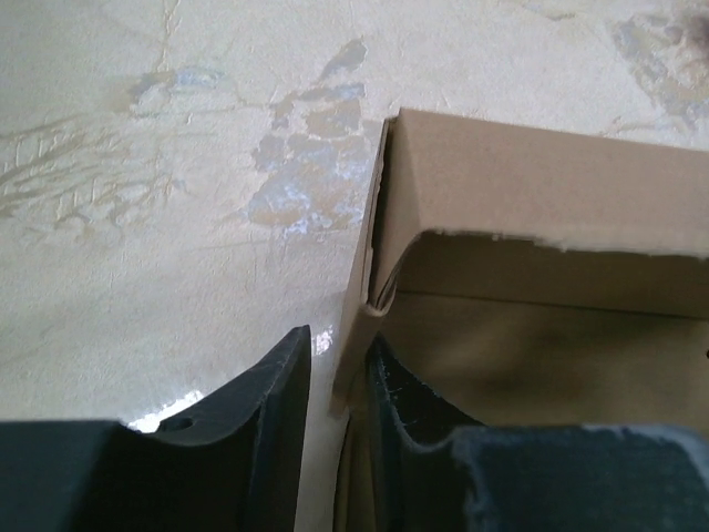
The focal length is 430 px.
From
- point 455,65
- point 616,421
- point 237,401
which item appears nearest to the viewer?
point 237,401

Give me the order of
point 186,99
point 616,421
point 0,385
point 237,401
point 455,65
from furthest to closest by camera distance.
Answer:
point 455,65, point 186,99, point 616,421, point 0,385, point 237,401

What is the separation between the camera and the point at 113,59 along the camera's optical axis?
205mm

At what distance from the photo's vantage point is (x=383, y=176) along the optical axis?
0.107m

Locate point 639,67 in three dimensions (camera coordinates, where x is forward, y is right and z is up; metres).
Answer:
(0.242, 0.158, 0.115)

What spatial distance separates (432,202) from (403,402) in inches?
1.55

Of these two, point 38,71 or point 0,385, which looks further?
point 38,71

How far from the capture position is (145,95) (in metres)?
0.200

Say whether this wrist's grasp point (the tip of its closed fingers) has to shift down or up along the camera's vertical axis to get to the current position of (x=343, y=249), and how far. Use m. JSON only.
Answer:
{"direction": "up", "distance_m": 0.033}

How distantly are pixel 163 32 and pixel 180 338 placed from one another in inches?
6.09

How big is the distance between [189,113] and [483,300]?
160mm

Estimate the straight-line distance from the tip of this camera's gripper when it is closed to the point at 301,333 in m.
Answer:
0.015

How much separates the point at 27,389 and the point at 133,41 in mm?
165

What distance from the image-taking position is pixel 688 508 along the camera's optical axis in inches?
1.16

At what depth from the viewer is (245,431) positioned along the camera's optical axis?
69 mm

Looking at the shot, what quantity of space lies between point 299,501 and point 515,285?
122mm

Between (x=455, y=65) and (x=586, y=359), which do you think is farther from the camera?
(x=455, y=65)

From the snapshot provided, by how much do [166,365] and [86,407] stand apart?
0.030 metres

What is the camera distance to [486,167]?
0.088m

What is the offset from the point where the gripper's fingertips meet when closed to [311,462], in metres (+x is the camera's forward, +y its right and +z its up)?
(0.009, -0.010, -0.046)

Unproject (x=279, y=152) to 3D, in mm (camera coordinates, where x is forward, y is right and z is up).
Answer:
(198, -38, 54)

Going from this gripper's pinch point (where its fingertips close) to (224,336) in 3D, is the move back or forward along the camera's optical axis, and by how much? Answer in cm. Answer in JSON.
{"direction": "forward", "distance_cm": 2.1}

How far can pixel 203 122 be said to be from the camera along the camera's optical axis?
0.199m

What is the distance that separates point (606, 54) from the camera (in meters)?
0.243

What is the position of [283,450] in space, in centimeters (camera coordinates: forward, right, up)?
(9.7, -1.8, -4.1)

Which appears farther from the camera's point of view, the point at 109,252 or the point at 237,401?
the point at 109,252

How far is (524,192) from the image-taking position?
8.4cm
